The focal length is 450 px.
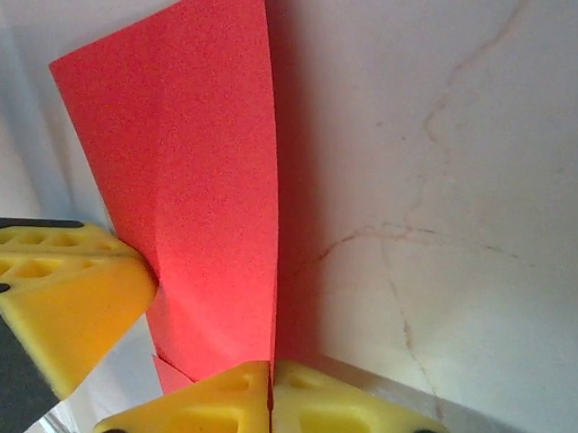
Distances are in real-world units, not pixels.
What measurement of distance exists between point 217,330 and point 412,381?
0.184 ft

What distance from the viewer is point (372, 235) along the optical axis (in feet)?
0.242

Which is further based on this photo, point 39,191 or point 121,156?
point 39,191

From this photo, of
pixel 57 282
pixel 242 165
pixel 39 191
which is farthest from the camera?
pixel 39 191

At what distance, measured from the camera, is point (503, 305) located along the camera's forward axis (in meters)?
0.063

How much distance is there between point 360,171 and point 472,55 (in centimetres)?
2.3

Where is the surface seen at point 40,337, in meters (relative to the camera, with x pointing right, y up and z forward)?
(-0.065, -0.031, 0.111)

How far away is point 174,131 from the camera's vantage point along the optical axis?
3.83 inches

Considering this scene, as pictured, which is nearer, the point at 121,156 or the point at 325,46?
the point at 325,46

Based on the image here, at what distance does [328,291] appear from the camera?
0.284 feet

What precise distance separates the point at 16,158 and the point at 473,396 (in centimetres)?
21.5

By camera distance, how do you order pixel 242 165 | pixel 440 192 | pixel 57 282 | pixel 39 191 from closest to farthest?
pixel 440 192, pixel 242 165, pixel 57 282, pixel 39 191

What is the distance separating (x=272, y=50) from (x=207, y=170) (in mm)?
31

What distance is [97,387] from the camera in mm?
274

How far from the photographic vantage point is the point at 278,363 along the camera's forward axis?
8.7 cm

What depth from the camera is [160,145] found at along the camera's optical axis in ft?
0.339

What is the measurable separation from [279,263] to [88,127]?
77 millimetres

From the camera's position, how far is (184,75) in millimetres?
87

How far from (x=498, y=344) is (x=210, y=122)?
6.3cm

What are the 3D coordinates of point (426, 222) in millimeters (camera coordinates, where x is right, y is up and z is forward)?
(20, -1, 66)

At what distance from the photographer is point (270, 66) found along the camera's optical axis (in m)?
0.072

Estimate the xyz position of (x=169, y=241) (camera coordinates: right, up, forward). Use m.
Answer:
(-0.032, -0.007, 0.118)

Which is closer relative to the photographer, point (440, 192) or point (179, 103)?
point (440, 192)
